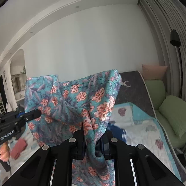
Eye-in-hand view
Question: What is the distance between the camera and the surface at [38, 75]? A rough figure will do.
Answer: 1.6 m

Question: How much distance separates the camera from the surface at [61, 48]? A rough figure will do.
Answer: 1.4 m

Question: For this image, determine the depth of the surface at [148, 57]. A rough figure will do.
Answer: 1.1 m

